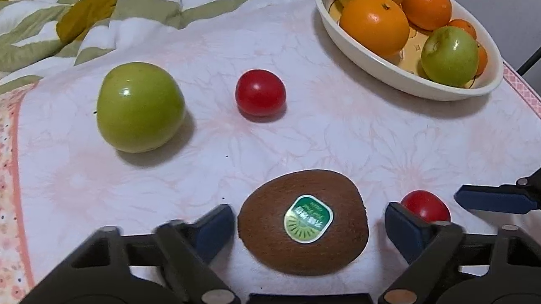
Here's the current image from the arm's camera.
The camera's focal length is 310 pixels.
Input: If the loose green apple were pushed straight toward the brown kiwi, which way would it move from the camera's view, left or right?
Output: right
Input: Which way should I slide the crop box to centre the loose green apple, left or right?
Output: left
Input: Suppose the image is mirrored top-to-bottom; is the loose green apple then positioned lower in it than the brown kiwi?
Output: yes
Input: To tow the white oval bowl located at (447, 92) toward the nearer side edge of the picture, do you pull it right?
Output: yes
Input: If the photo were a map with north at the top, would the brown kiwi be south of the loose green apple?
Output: yes
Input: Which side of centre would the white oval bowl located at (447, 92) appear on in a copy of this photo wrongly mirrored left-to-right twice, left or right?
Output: right
